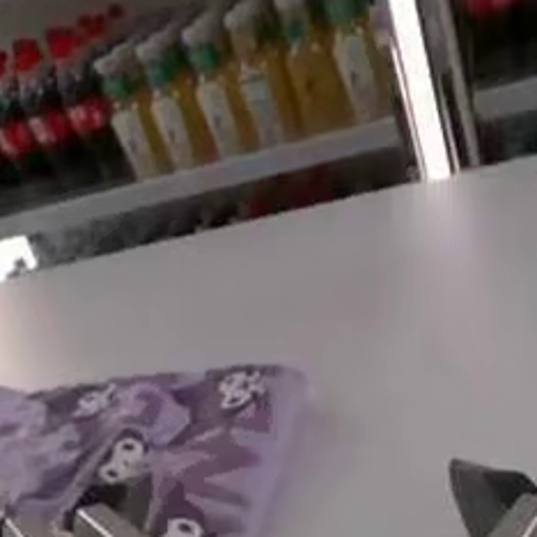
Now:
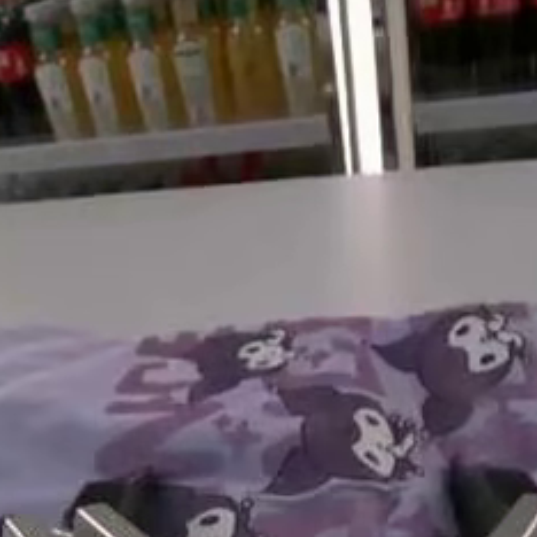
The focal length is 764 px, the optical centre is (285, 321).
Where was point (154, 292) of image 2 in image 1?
[294, 303]
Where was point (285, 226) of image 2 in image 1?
[395, 227]
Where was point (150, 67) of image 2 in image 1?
[217, 98]
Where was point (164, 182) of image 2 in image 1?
[239, 204]
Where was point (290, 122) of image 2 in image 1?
[357, 129]
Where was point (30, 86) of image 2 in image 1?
[109, 133]
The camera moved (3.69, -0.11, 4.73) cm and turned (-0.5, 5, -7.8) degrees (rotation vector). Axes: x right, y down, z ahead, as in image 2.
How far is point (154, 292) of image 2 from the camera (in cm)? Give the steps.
Same point in image 1: (294, 303)
Lens distortion: small
Corrected for the turn = (294, 303) rotated by (0.5, -5, 7.8) degrees = (230, 293)
Parallax in x = 230 − 154 = 76 px
Pixels from centre = 230 − 285 = -55 px
Depth = (focal length × move right − pixels from centre × move ahead) / parallax = (764 × 3.69 − (-55) × 4.73) / 76 = (2819.16 − (-260.15)) / 76 = 3079.31 / 76 = 40.5 cm
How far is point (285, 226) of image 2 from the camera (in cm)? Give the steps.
Same point in image 1: (395, 227)
Lens distortion: small
Corrected for the turn = (395, 227) rotated by (0.5, -5, 7.8) degrees = (340, 232)
Parallax in x = 340 − 285 = 55 px
Pixels from centre = 340 − 285 = 55 px
Depth = (focal length × move right − pixels from centre × move ahead) / parallax = (764 × 3.69 − 55 × 4.73) / 55 = (2819.16 − 260.15) / 55 = 2559.01 / 55 = 46.5 cm
